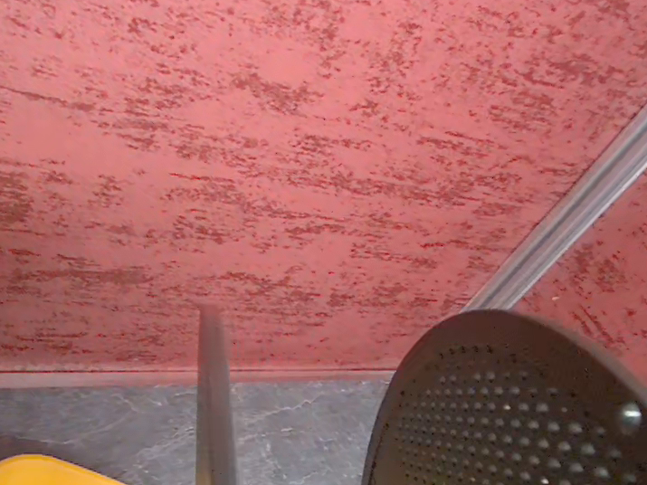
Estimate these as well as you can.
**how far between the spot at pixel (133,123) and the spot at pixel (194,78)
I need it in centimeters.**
The distance is about 5.4 centimeters.

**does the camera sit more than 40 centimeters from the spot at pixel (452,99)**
yes

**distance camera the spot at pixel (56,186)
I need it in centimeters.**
Roughly 45.3 centimeters.

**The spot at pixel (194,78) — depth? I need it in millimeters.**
I'd estimate 450 millimeters.

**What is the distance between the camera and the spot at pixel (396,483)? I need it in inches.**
The camera is 6.8 inches from the spot at pixel (396,483).

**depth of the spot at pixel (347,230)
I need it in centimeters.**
It's about 64.5 centimeters away.

